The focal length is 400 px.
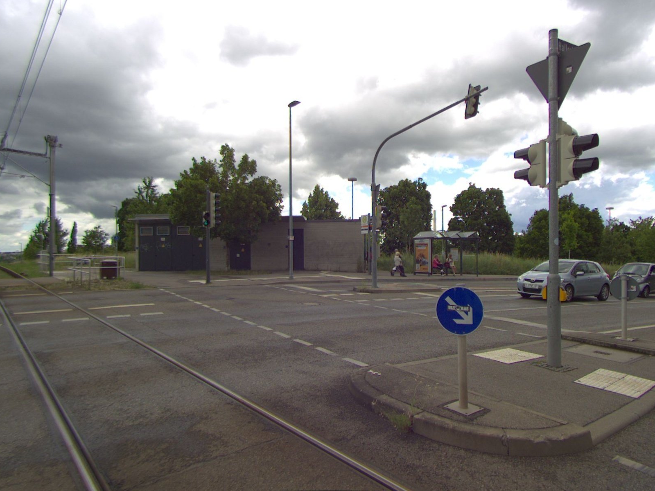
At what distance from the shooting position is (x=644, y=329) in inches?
337

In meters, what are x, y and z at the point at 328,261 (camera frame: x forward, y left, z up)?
(27.40, -0.07, -1.05)

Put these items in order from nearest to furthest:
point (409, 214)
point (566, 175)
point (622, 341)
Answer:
point (566, 175)
point (622, 341)
point (409, 214)

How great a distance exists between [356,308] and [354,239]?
16.5 m

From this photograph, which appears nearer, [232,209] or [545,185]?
[545,185]

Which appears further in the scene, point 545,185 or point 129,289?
point 129,289

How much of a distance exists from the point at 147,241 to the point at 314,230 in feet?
39.2

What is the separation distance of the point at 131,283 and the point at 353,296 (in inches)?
407

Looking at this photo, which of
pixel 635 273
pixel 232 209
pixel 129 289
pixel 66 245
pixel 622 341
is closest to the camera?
pixel 622 341

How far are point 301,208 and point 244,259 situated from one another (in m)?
17.8

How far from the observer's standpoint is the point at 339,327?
8.46 meters

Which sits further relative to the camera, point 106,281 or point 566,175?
point 106,281

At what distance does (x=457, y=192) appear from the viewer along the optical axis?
4543 cm

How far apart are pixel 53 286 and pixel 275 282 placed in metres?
9.21

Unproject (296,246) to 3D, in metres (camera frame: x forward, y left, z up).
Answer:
(27.58, 2.12, -0.05)

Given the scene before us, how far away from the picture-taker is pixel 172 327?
27.9 ft

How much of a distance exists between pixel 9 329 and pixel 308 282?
38.2ft

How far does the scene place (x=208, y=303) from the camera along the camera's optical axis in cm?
1182

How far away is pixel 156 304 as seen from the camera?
11.6m

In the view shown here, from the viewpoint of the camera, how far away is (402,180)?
4384 centimetres

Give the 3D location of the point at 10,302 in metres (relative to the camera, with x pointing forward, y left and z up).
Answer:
(12.53, 9.78, -1.69)

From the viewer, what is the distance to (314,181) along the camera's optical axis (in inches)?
1815

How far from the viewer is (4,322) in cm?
938
